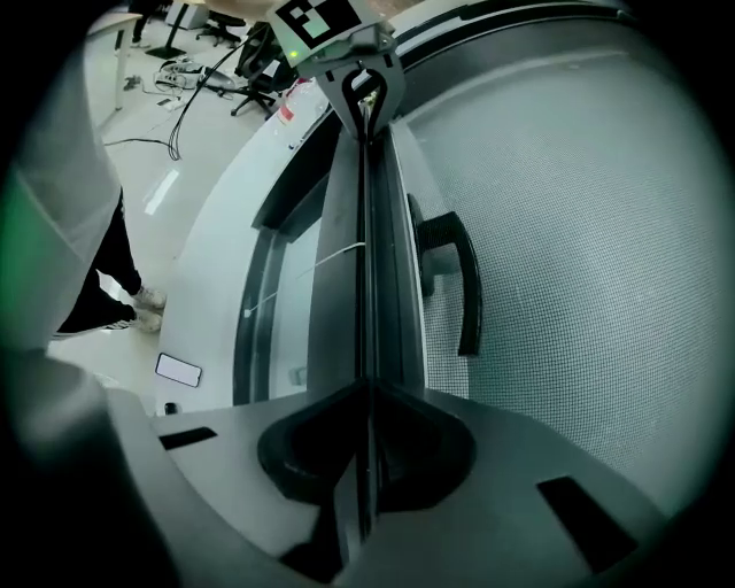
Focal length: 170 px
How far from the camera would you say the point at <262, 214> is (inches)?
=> I'd estimate 24 in.
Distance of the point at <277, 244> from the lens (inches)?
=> 27 in, roughly.
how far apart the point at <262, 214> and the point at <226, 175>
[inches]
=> Roughly 15 in.
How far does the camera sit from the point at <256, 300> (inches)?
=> It's about 25 in away.
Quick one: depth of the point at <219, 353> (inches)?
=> I'd say 21 in.
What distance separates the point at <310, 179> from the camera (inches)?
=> 19 in or so.
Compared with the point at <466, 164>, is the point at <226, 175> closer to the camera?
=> no
